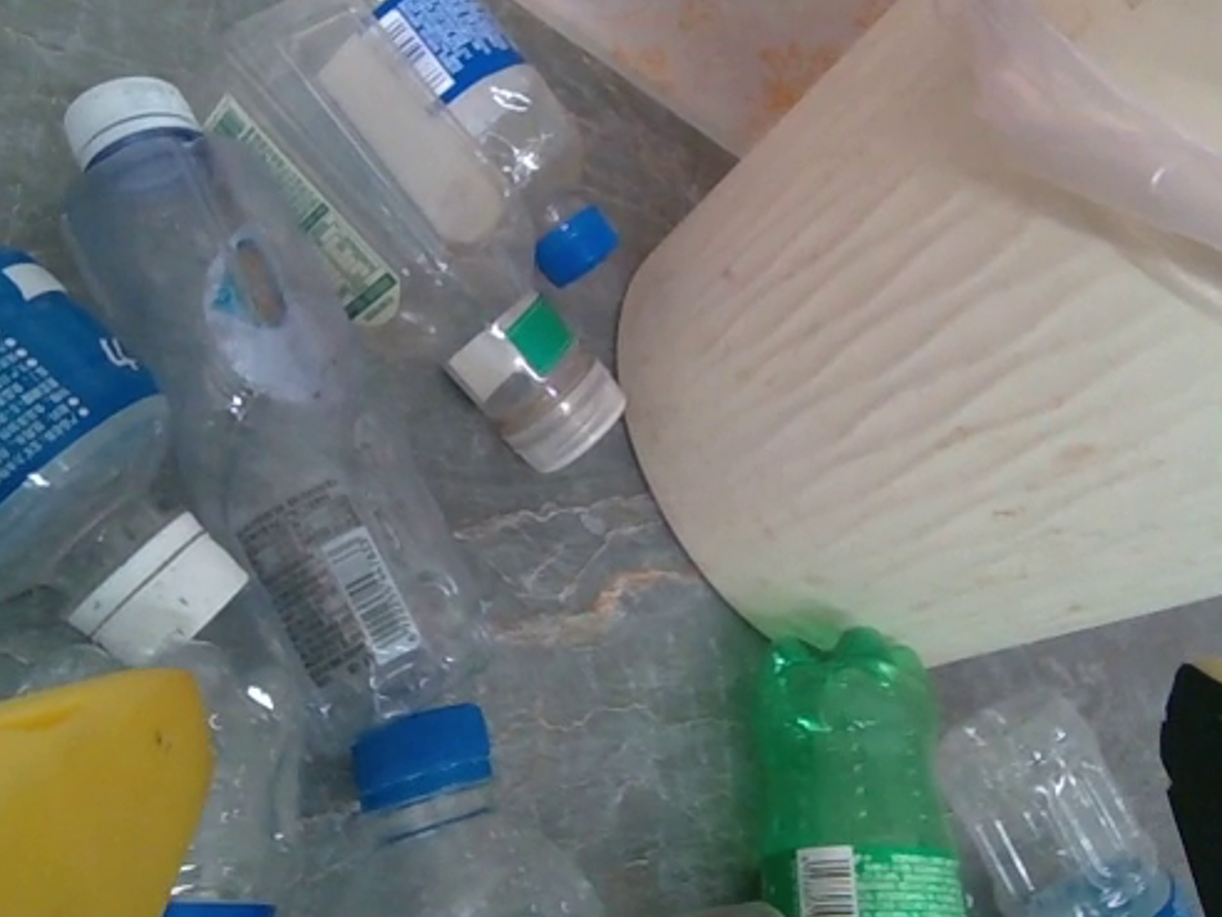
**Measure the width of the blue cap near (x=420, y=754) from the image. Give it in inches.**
Roughly 0.7in

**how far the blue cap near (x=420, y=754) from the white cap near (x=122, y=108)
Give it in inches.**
Roughly 7.2in

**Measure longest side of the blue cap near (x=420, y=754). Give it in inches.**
Roughly 1.2in

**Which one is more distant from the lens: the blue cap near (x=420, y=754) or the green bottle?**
The green bottle

